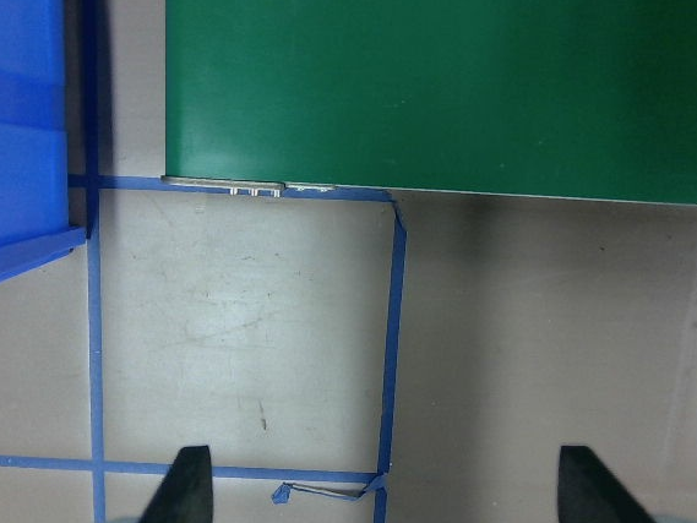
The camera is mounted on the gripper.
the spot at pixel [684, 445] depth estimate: 48.4 centimetres
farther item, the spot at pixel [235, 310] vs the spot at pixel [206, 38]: The spot at pixel [235, 310]
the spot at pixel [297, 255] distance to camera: 45.0 centimetres
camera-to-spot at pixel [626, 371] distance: 47.1 centimetres
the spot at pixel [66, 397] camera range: 47.0 centimetres
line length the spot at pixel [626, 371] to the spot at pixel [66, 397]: 46.3 centimetres
